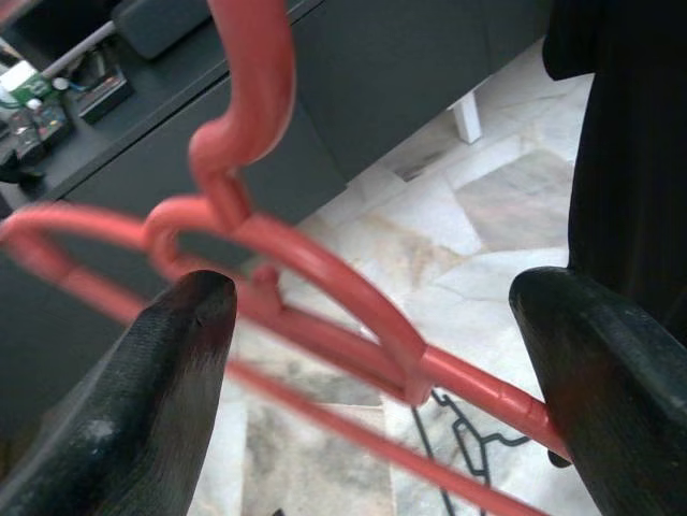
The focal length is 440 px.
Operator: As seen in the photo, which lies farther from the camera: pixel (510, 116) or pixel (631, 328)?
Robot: pixel (510, 116)
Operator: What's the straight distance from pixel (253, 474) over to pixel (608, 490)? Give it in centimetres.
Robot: 88.7
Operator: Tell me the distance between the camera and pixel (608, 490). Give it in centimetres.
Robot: 6.9
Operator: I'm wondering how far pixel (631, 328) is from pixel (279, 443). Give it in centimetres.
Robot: 88.1
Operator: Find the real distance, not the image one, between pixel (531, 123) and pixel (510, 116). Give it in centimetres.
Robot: 5.9
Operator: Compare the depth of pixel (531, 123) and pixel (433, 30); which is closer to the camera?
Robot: pixel (433, 30)
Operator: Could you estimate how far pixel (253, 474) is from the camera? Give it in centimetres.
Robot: 83.5
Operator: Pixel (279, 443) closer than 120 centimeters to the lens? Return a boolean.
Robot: True
